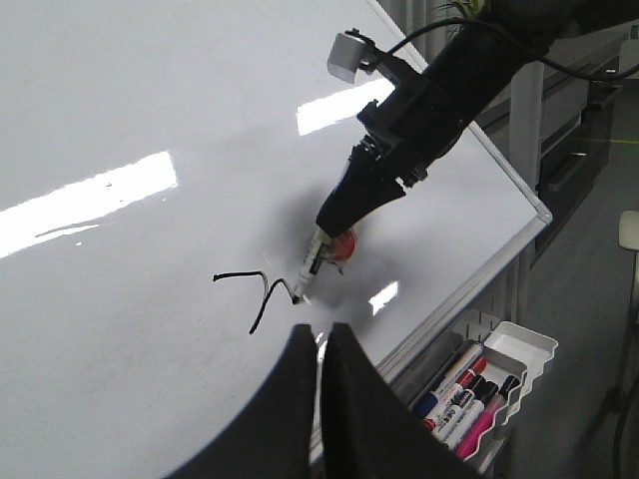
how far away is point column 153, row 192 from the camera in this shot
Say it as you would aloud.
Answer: forty centimetres
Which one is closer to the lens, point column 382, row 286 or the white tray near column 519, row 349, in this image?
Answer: point column 382, row 286
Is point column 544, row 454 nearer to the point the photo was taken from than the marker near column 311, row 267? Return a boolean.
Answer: false
